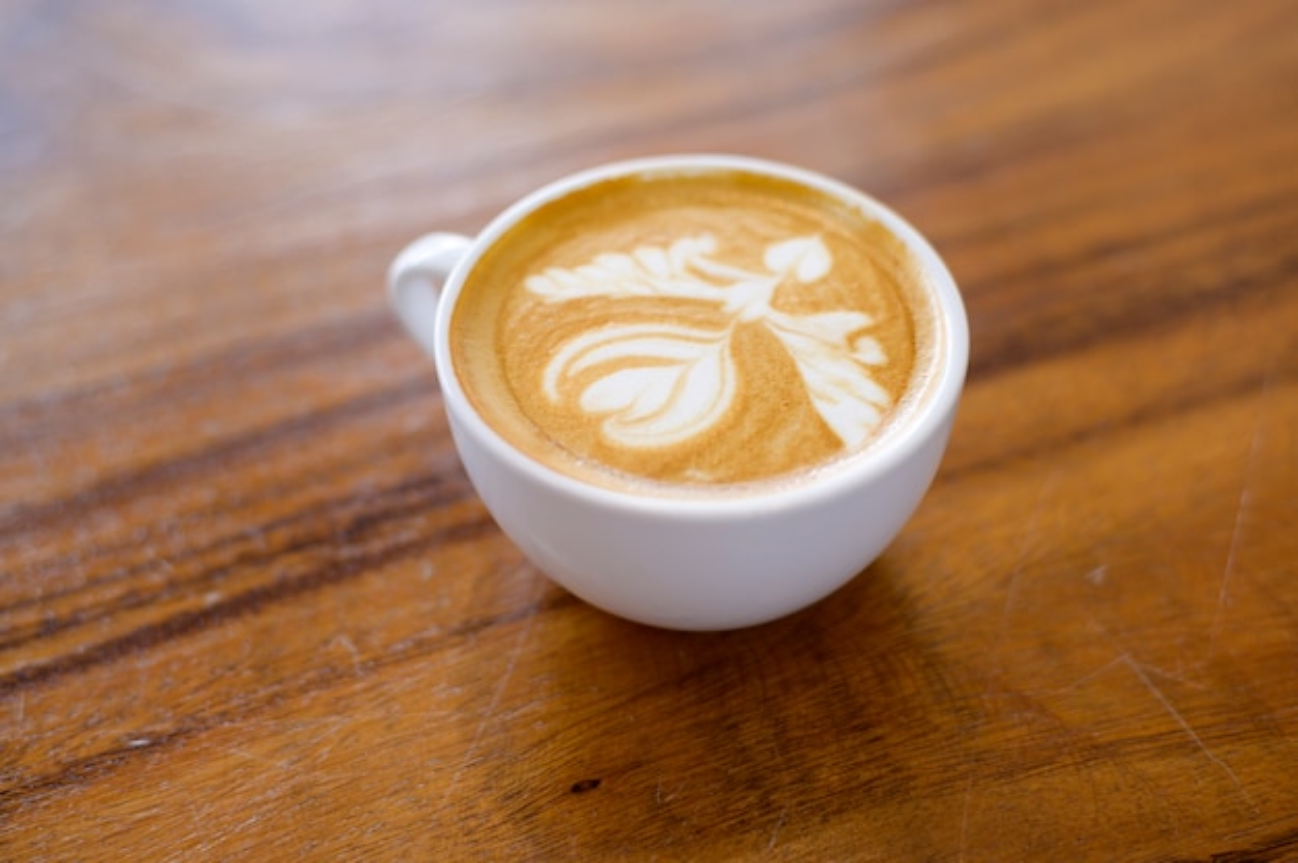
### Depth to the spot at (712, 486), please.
Roughly 30.1 cm from the viewpoint.

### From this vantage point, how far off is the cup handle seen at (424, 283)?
The cup handle seen at (424, 283) sits about 36.2 cm away.

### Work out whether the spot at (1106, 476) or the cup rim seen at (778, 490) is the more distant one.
The spot at (1106, 476) is farther.

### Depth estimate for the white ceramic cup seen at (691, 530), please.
Around 29.2 cm.

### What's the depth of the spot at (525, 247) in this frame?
It's roughly 35.1 cm from the lens.

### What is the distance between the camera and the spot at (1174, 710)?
The depth is 32.0 cm.

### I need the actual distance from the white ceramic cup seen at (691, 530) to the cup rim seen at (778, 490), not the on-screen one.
Best guess: 1.8 cm.

